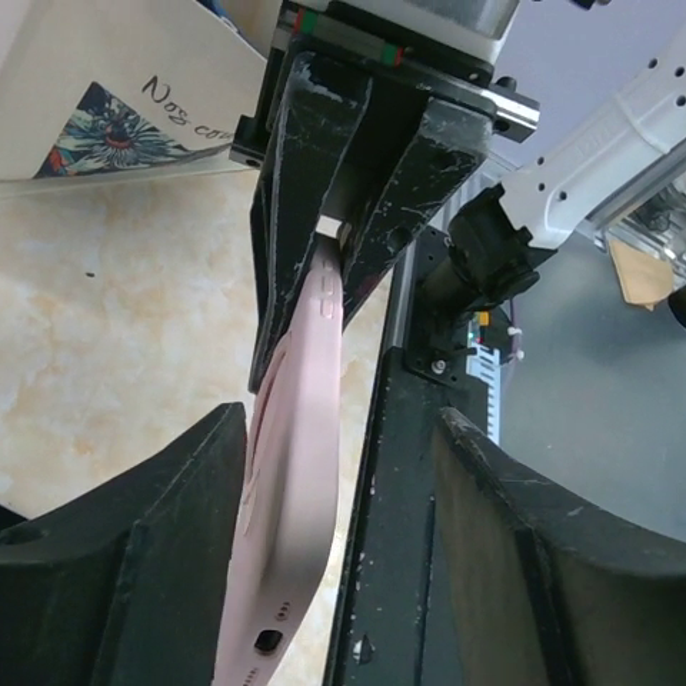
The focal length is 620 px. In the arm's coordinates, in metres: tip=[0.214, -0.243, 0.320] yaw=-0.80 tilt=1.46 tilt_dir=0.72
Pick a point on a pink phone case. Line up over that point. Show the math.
Pink phone case: pixel (286, 508)
Spot straight below the gripper: (332, 423)
Offset right in the picture ≈ -0.012 m
Offset up in the picture ≈ -0.024 m
Picture right, in the arm's axes = (cos(yaw), sin(yaw)) = (cos(-0.80), sin(-0.80)) = (0.697, -0.717)
Picture up, in the arm's axes = (-sin(yaw), cos(yaw)) = (0.717, 0.697)
Move = offset right × picture right + offset up × picture up = -0.012 × (0.697, -0.717) + (-0.024) × (0.717, 0.697) = (-0.026, -0.008) m
Target = tip + move = (0.214, -0.243) + (-0.026, -0.008) = (0.188, -0.251) m
Distance to move = √((-0.026)² + (-0.008)²) = 0.027 m
Already lined up (within 0.02 m)? 0.027 ≥ 0.02, so no
